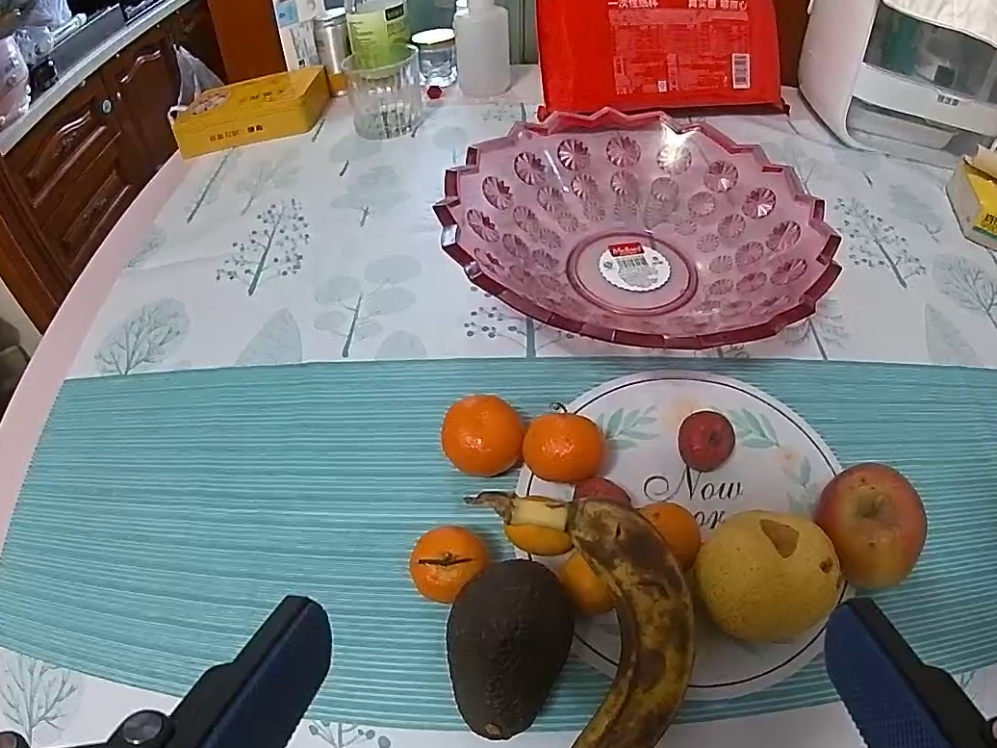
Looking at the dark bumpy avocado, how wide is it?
5.4 centimeters.
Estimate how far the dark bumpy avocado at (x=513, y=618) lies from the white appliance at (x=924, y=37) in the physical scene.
67.9 centimeters.
